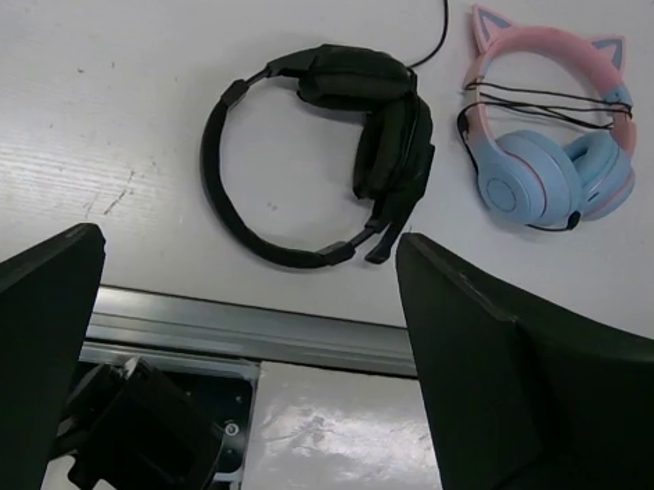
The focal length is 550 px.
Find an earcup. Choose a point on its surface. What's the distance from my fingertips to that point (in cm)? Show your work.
Where the fingertips would meet: at (246, 239), depth ≈ 14.9 cm
Earcup: at (603, 165), depth ≈ 46.9 cm
Ahead = object depth − fingertip depth = 46.9 − 14.9 = 32.0 cm
Right of the fingertips ≈ 29.7 cm
Down from the fingertips ≈ -2.8 cm
Total distance = √(ahead² + right² + down²) = √(32.0² + 29.7² + (-2.8)²) = 43.7 cm
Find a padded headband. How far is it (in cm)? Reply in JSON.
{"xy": [596, 58], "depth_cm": 54.2}
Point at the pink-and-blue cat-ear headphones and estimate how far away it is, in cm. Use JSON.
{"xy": [538, 183], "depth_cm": 45.2}
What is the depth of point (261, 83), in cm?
47.3
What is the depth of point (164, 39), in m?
0.455
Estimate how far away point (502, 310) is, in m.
0.088
